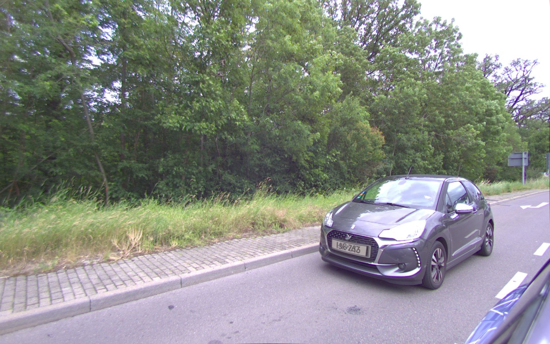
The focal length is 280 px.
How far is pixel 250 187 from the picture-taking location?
1342 cm

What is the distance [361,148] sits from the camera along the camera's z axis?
17.4 m

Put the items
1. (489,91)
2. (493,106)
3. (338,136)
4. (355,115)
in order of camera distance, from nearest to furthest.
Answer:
(338,136) < (355,115) < (493,106) < (489,91)

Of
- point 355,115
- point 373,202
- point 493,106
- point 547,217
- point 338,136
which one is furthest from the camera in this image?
point 493,106

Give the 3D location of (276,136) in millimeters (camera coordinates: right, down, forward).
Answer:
(232, -1484, 13642)

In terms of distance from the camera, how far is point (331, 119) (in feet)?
55.3

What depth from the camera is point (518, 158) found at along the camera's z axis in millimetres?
29084

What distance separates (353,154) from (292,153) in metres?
4.45

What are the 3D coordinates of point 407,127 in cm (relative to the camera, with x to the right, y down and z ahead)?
(1107, -325, 2311)

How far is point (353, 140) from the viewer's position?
16.4 m

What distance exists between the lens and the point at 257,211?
20.8 feet

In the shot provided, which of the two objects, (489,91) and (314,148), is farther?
(489,91)

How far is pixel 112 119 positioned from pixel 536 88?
59.1 meters

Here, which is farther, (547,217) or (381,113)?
(381,113)

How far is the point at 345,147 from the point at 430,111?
48.3 ft

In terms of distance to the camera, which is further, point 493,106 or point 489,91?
point 489,91

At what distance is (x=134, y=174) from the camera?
1343cm

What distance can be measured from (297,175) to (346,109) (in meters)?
4.71

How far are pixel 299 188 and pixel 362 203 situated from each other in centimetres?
1054

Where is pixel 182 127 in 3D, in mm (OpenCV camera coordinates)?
(-3174, -1410, 10162)

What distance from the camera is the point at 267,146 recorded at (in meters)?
14.0

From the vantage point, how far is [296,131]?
41.0 ft

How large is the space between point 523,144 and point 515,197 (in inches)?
1269
